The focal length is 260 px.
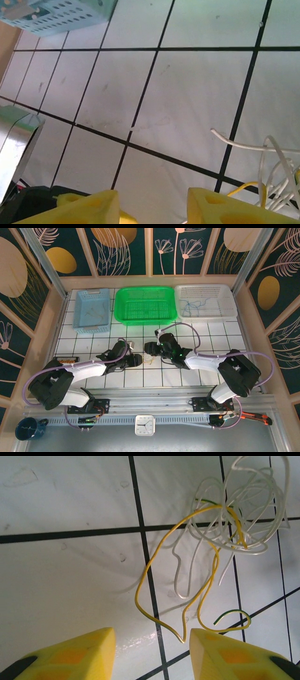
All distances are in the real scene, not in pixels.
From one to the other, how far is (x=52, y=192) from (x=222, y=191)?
11.9 centimetres

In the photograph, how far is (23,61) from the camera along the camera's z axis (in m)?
0.474

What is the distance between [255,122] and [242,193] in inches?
1.92

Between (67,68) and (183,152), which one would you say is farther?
(67,68)

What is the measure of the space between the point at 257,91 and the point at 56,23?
1.003ft

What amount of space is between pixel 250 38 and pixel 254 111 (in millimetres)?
60

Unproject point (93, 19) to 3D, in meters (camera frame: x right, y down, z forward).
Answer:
(-0.075, -0.122, 0.330)

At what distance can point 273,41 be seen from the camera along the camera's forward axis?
0.185 metres

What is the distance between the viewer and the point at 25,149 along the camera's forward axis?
0.427 feet

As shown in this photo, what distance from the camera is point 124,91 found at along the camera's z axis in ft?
0.892

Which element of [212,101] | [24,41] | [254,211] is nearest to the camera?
[254,211]

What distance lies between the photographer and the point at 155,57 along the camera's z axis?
257 millimetres

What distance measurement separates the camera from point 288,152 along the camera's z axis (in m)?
0.160

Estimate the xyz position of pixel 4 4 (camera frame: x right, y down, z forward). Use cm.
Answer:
(-23.6, -17.4, 40.2)

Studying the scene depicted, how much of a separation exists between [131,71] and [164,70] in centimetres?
4.6

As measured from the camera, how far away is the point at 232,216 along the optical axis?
71 millimetres

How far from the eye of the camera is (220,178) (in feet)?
0.597

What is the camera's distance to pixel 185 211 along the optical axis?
0.626 ft

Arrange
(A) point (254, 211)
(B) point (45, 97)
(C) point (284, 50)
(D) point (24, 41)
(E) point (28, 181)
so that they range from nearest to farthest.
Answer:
(A) point (254, 211) < (C) point (284, 50) < (E) point (28, 181) < (B) point (45, 97) < (D) point (24, 41)

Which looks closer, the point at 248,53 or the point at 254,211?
the point at 254,211

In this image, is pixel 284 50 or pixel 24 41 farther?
pixel 24 41

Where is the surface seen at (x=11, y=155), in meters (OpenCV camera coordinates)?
(-0.070, 0.022, 0.127)

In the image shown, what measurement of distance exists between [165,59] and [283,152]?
5.36 inches
